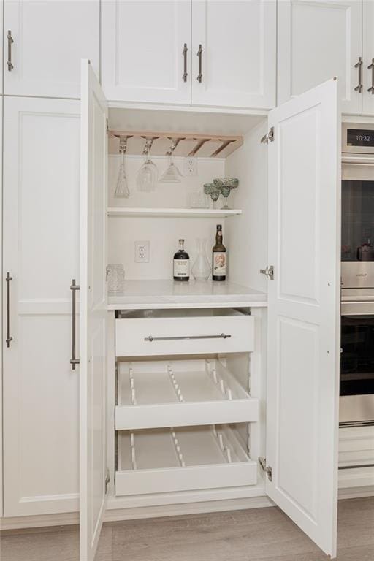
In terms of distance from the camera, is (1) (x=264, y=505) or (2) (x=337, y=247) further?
(1) (x=264, y=505)

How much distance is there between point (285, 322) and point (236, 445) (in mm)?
790

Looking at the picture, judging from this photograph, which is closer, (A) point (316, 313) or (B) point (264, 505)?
(A) point (316, 313)

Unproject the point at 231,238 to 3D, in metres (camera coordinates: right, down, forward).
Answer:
(0.26, -0.24, 2.54)

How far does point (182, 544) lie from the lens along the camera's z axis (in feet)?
5.95

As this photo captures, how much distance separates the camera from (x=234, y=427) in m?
2.38

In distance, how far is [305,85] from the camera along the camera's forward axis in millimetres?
1944

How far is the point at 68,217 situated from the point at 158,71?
71 centimetres

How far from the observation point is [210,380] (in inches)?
96.4

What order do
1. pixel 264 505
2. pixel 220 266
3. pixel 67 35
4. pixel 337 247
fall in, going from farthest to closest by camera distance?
pixel 220 266
pixel 264 505
pixel 67 35
pixel 337 247

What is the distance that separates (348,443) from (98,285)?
1.35 m

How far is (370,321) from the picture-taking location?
203 centimetres

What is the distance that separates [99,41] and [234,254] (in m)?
1.24

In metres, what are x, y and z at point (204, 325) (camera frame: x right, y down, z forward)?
(0.08, 0.20, 1.98)

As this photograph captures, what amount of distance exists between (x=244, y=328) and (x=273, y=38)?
126 cm

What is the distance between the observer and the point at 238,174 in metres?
2.40

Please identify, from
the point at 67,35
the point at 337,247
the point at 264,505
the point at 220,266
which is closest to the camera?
the point at 337,247

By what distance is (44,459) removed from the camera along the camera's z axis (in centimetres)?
184

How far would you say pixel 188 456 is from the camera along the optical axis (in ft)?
7.10

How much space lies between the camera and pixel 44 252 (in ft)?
5.89

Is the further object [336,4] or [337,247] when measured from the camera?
[336,4]

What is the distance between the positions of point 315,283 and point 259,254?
50 centimetres

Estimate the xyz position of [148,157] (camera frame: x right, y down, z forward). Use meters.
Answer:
(-0.20, -0.65, 2.37)
